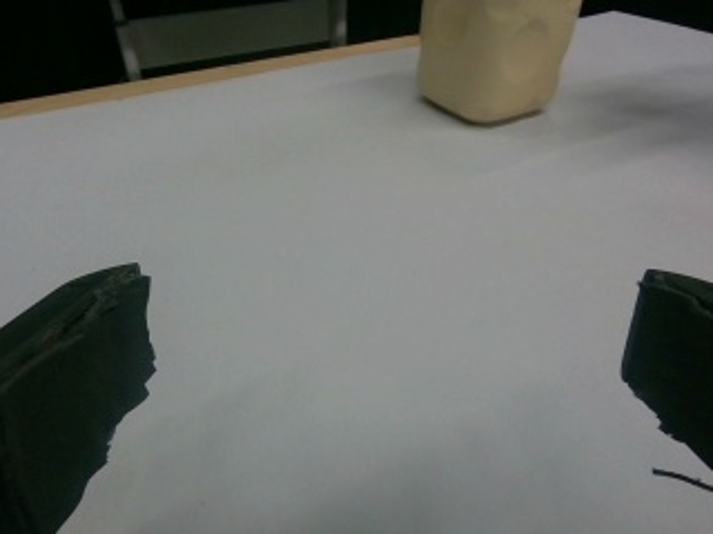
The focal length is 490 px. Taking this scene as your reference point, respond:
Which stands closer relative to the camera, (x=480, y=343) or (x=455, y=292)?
(x=480, y=343)

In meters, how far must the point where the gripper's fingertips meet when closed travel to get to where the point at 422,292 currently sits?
0.099

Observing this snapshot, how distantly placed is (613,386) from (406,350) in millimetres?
75

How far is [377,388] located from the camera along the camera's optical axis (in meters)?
0.172

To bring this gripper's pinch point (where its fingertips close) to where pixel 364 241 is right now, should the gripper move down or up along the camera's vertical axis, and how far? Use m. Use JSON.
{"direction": "up", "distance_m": 0.020}

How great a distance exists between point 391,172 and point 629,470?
194 mm

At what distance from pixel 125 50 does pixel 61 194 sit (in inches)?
58.04

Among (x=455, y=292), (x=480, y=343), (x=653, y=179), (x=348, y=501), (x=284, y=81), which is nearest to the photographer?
(x=348, y=501)

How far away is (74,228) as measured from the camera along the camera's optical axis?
240 mm

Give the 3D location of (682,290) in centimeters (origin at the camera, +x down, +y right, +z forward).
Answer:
(0.4, 5.1, 7.7)

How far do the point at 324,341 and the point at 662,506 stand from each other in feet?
0.389

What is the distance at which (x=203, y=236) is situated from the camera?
9.34 inches

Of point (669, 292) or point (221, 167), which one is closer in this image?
point (669, 292)

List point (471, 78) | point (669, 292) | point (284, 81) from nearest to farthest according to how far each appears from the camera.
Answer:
point (669, 292) < point (471, 78) < point (284, 81)

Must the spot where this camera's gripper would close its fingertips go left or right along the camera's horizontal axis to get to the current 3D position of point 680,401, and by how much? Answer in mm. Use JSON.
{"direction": "right", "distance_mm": 46}

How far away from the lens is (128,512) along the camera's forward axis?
5.36 inches

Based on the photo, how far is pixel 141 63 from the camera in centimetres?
155.1

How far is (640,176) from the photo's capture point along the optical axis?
0.293 metres

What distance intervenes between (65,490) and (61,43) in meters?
1.669

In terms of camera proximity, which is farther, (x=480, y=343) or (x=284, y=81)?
(x=284, y=81)

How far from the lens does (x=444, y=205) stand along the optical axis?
26.3 cm

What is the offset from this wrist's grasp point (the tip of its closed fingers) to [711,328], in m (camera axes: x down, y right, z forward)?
(0.001, 0.046, -0.042)

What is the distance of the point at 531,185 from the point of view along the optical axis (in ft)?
0.924

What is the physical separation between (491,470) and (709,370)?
0.091 meters

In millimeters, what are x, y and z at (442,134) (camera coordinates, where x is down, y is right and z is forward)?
(-90, 58, 331)

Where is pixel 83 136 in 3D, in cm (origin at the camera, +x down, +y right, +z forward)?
(-8.8, -18.5, 32.0)

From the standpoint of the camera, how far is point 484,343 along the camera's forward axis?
189 millimetres
